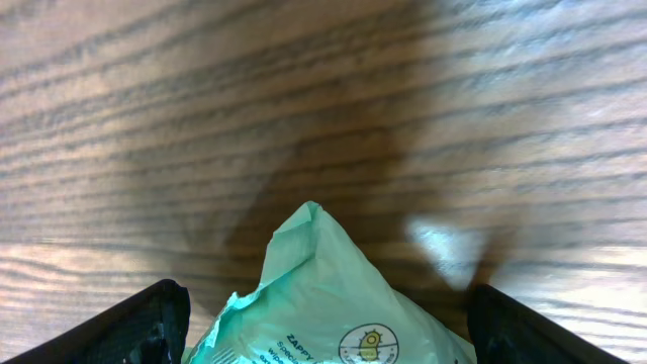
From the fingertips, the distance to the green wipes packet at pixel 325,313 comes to 1.8 cm.
